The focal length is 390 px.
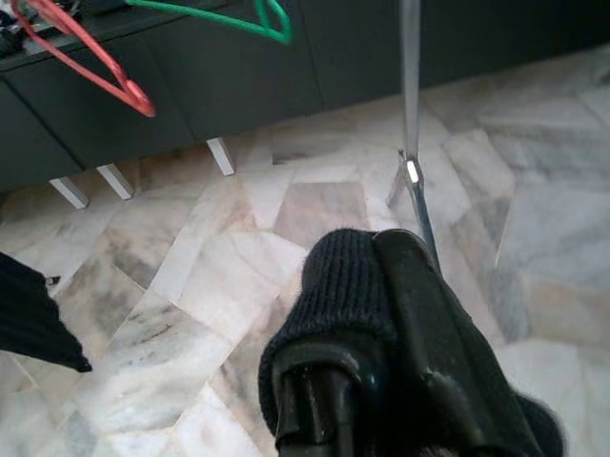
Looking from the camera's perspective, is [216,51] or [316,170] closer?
[216,51]

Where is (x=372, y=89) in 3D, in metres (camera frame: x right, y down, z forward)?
(0.170, -0.348, 1.002)

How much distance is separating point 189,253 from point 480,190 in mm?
827

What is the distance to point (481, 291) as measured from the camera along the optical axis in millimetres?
850

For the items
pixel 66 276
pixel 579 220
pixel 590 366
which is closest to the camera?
pixel 590 366

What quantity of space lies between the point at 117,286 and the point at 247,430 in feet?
1.955

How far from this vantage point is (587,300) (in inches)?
31.22

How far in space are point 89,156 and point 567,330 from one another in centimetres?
128.0

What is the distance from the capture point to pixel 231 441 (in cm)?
76.7

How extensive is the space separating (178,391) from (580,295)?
0.889 meters

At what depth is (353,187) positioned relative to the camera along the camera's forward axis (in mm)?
1135

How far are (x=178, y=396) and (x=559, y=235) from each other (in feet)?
3.076

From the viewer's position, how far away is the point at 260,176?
127.3 centimetres

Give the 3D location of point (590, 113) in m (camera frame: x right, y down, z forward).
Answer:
(0.804, -0.313, 1.091)

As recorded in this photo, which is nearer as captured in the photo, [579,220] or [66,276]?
[579,220]

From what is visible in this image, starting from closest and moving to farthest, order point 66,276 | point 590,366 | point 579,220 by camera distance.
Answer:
point 590,366 < point 579,220 < point 66,276

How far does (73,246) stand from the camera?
4.209ft

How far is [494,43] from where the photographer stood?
91.2cm

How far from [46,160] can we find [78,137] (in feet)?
0.494

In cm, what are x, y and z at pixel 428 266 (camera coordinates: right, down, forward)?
(2.3, 0.8, 7.4)

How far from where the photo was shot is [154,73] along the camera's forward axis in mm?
942

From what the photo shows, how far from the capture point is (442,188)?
3.457ft

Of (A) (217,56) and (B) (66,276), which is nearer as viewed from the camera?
(A) (217,56)
